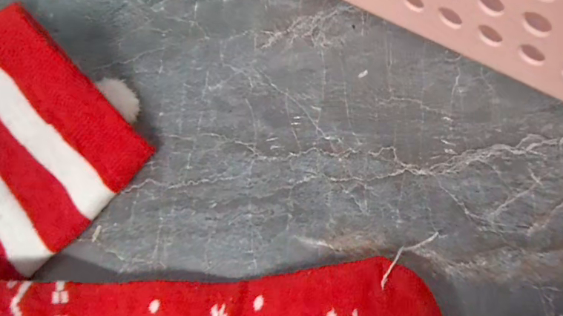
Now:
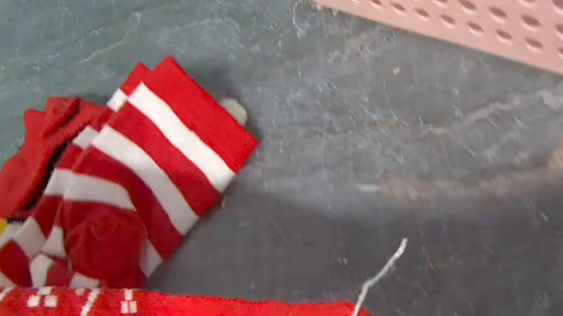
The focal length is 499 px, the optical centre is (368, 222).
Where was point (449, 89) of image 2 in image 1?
[437, 113]
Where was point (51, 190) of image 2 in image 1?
out of view
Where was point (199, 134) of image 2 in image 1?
[60, 128]
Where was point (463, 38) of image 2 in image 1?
[467, 45]
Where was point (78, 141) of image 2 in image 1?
out of view
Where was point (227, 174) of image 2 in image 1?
[102, 193]
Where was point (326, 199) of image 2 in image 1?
[251, 250]
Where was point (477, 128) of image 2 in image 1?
[475, 177]
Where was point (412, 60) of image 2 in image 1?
[386, 62]
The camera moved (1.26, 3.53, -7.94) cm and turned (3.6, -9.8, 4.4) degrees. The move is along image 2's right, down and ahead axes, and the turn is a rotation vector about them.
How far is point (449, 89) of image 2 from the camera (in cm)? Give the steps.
In image 1: (437, 113)
Lens distortion: small, but non-square pixels can throw off triangulation
Depth ~ 26.1 cm
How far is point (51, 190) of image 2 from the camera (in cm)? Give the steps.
In image 1: out of view, so can't triangulate
Depth ~ 30.4 cm
